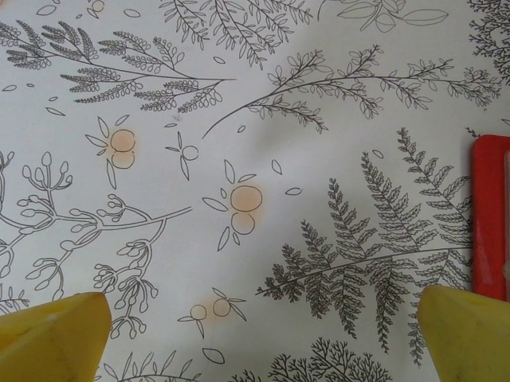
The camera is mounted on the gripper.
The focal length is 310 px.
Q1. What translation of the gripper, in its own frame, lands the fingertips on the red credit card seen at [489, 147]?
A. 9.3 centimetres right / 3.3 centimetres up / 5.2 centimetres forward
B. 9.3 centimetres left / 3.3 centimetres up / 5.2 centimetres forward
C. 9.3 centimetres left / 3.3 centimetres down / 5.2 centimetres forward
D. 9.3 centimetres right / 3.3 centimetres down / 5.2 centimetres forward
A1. A. 9.3 centimetres right / 3.3 centimetres up / 5.2 centimetres forward

